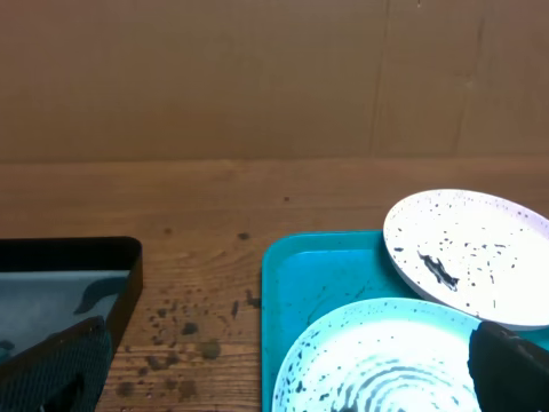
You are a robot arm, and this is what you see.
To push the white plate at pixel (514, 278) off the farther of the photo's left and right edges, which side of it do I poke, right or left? right
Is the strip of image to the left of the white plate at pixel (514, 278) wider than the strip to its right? yes
